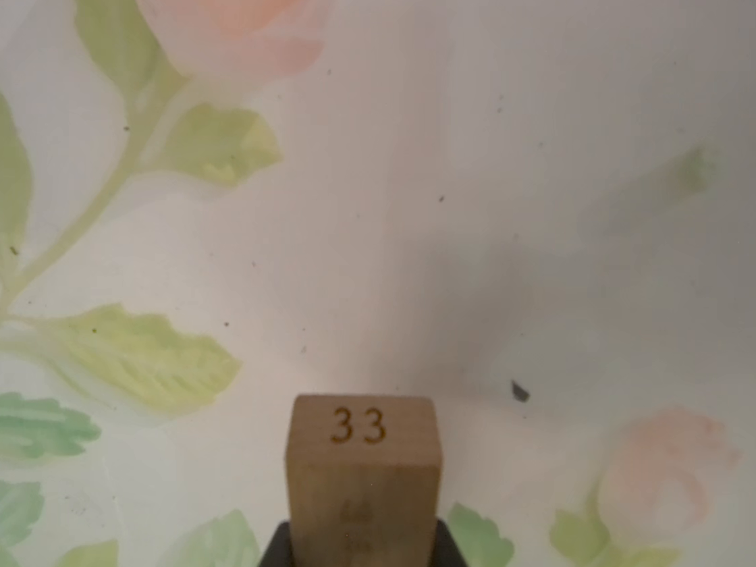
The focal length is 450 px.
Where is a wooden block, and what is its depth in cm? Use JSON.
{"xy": [364, 455], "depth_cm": 8.4}
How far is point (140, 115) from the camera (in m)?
0.106
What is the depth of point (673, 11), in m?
0.094
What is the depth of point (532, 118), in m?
0.102
